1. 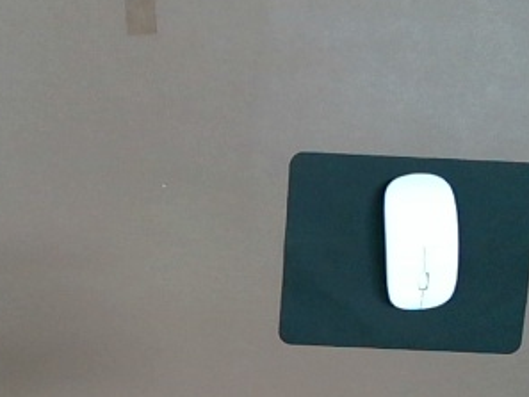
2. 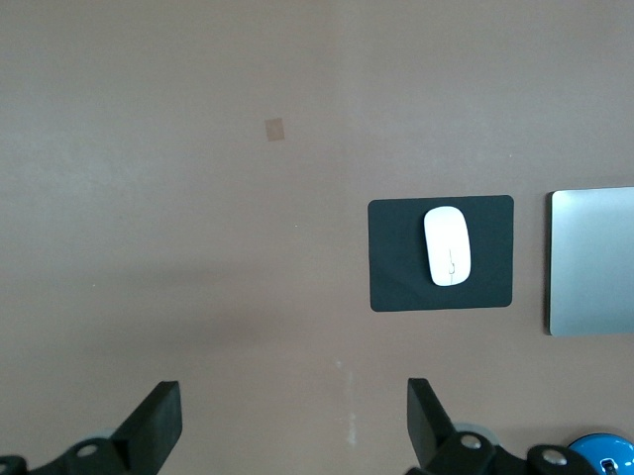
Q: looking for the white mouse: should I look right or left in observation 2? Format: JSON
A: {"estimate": "right"}
